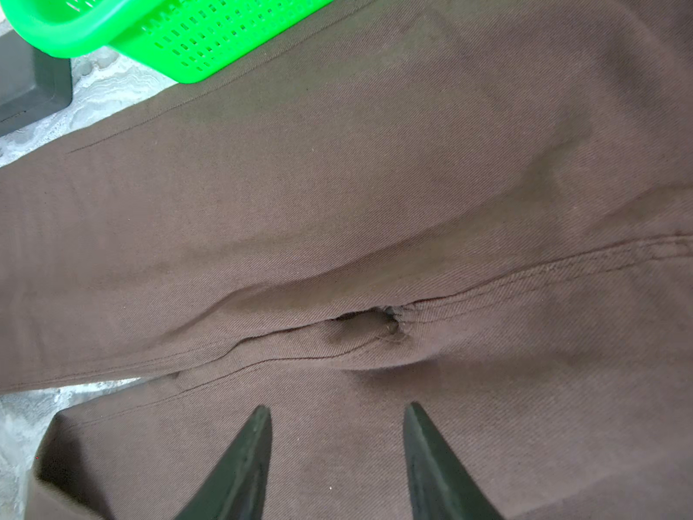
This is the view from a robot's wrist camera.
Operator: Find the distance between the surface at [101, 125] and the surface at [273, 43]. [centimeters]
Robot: Approx. 18.6 centimetres.
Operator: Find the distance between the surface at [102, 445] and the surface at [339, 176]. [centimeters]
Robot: Approx. 29.6 centimetres.
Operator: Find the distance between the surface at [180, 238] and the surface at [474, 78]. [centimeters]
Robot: Approx. 24.5 centimetres.
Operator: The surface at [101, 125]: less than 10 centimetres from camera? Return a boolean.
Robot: False
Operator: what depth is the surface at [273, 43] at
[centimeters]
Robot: Approx. 22.6 centimetres.
